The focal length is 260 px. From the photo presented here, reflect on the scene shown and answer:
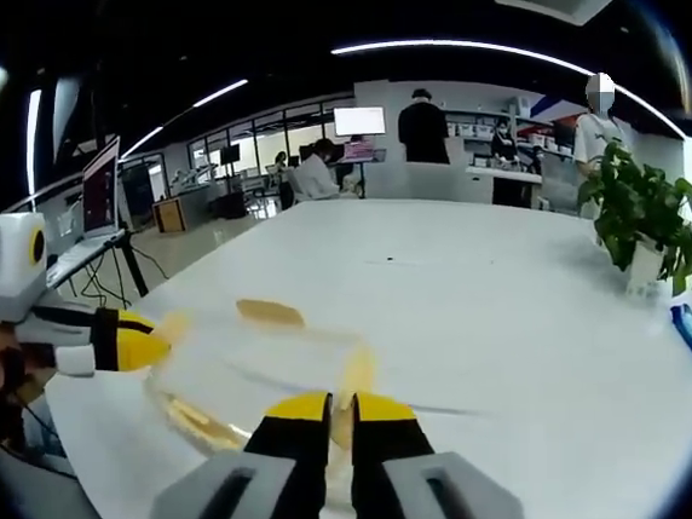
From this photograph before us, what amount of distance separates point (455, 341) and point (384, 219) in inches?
21.26

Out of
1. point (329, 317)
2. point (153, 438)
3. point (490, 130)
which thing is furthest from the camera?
point (490, 130)

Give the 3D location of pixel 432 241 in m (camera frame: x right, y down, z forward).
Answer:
(0.205, -0.044, 0.578)

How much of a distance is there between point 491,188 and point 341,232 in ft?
7.563

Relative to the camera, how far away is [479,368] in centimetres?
23.0

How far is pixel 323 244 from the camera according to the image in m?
0.609

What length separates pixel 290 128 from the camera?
196.24 inches

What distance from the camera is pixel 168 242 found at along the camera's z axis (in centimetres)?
339.0

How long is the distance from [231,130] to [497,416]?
6.379m

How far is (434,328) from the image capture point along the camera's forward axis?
0.302 metres

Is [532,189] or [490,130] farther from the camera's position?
[490,130]

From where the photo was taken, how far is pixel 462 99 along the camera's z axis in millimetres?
3590

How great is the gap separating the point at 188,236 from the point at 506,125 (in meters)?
5.759

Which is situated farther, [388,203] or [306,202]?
[306,202]

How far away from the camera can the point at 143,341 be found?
13.4 centimetres

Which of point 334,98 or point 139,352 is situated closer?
point 139,352

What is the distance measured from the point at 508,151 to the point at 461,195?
5.623 feet

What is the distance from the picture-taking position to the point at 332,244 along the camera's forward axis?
60.4cm

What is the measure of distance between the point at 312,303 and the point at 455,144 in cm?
270.5

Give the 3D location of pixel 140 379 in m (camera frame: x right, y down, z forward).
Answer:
(-0.270, 0.156, 0.226)

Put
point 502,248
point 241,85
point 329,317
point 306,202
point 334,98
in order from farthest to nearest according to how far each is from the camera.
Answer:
point 334,98, point 241,85, point 306,202, point 502,248, point 329,317

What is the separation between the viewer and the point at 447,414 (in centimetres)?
18.7

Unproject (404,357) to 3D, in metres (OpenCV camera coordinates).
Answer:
(0.066, 0.108, 0.263)
